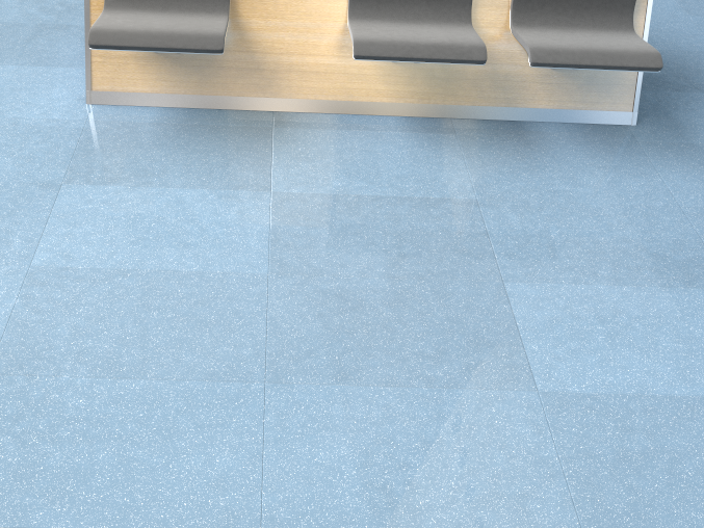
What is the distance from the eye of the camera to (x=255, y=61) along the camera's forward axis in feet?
12.2

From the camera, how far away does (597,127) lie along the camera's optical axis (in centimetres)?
388

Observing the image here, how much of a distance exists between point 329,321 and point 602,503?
0.90m

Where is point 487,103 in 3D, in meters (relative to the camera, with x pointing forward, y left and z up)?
(3.84, -0.56, 0.66)

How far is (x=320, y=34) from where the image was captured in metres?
3.71

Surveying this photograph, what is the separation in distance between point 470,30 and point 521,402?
170 centimetres

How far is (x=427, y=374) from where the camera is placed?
255cm

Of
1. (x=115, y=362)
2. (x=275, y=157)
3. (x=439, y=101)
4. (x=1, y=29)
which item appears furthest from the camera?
(x=1, y=29)

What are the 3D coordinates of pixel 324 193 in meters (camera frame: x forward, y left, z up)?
(3.28, 0.10, 0.25)

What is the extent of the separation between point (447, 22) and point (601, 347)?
157 centimetres

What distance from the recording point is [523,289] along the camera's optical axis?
9.55ft

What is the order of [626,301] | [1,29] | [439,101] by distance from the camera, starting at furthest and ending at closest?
[1,29], [439,101], [626,301]

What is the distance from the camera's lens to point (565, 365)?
264 centimetres

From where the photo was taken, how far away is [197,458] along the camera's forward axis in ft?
7.32

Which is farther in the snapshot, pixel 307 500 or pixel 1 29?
pixel 1 29

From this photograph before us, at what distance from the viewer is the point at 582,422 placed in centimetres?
246

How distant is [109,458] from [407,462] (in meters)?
0.72

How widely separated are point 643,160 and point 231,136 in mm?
1608

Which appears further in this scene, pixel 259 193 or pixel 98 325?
pixel 259 193

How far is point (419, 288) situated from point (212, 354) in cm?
70

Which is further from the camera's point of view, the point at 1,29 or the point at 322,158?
the point at 1,29

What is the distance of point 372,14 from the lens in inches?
144

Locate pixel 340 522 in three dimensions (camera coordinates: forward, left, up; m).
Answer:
(2.12, 0.03, -0.59)
